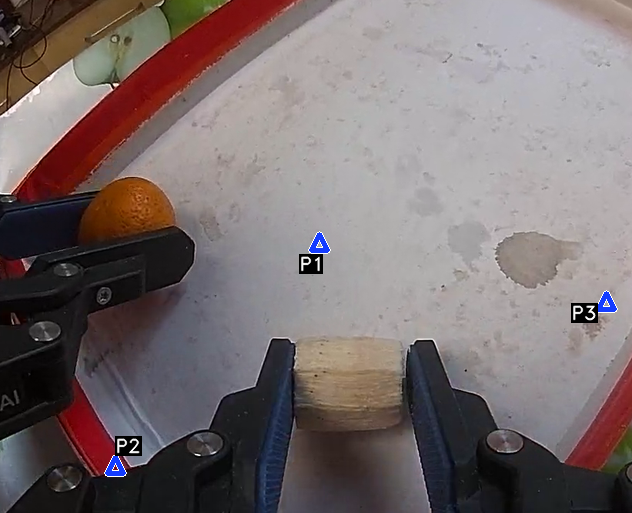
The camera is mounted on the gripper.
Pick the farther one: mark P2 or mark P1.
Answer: mark P1
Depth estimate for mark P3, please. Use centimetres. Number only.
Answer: 12.6
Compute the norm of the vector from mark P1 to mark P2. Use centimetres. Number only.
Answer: 9.5
